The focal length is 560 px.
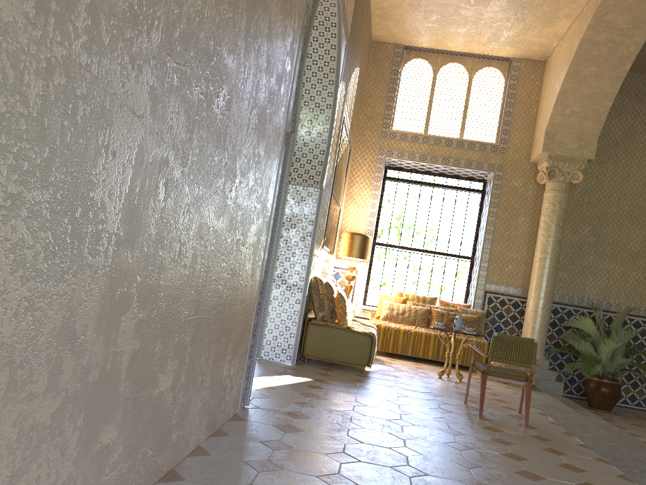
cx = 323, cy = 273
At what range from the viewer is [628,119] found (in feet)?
46.1

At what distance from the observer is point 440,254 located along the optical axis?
15.4 m

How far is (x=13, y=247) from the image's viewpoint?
1963 mm

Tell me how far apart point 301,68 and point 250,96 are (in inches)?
79.0

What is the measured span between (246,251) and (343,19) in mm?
5509

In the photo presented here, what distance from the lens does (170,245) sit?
337 centimetres

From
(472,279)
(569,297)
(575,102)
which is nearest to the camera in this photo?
(575,102)

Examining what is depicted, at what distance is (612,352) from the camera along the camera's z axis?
1211cm

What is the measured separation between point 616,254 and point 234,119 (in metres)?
12.6

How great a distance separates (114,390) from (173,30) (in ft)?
6.29

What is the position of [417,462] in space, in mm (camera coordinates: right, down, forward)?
(884, 1769, 5237)

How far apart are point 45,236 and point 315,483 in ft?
9.67

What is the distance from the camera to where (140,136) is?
109 inches

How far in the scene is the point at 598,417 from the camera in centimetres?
1060

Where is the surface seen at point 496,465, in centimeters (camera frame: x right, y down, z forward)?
(173, 191, 559)

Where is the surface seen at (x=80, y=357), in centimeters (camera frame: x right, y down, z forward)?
(-110, 38, 254)

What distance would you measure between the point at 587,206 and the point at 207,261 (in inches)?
495

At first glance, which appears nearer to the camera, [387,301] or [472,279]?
[387,301]

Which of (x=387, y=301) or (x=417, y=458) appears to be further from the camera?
(x=387, y=301)

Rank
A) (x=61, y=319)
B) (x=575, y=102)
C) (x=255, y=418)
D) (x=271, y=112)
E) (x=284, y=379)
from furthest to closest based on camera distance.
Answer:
(x=575, y=102) > (x=284, y=379) > (x=255, y=418) > (x=271, y=112) > (x=61, y=319)

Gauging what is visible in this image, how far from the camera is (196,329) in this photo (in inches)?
162

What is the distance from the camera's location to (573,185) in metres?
14.1

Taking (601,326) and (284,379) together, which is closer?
(284,379)
